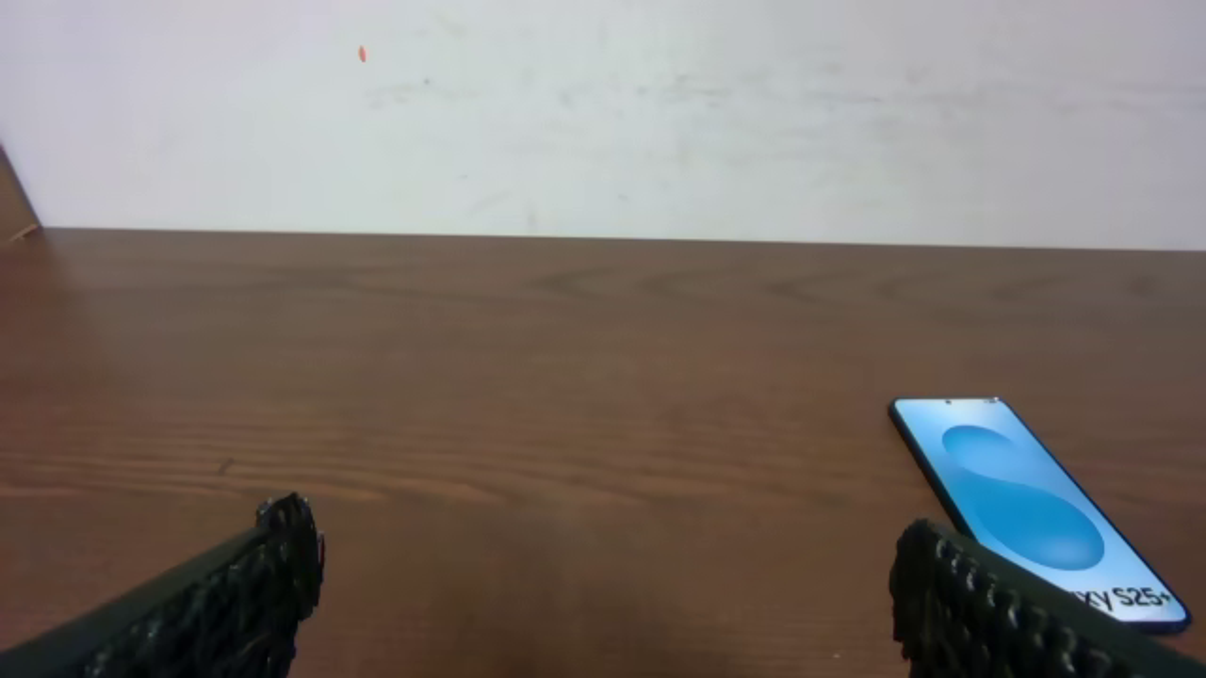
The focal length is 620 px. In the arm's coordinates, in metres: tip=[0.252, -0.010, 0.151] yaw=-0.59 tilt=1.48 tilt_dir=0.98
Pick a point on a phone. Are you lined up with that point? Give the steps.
Phone: pixel (1020, 507)
Where the gripper would land, going straight down: below the picture
Error right in the picture: about 0.218 m
Error up in the picture: about 0.159 m
Picture right, in the arm's axes = (cos(yaw), sin(yaw)) = (cos(-0.59), sin(-0.59)) = (0.831, -0.556)
Picture up, in the arm's axes = (-sin(yaw), cos(yaw)) = (0.556, 0.831)
Move = error right * picture right + error up * picture up = 0.218 * (0.831, -0.556) + 0.159 * (0.556, 0.831) = (0.270, 0.011) m
Goal = tip + move = (0.252, -0.010) + (0.270, 0.011) = (0.522, 0.001) m
Distance to move = sqrt(0.270^2 + 0.011^2) = 0.270 m
Lined up (within 0.02 m)? 0.270 >= 0.02, so no
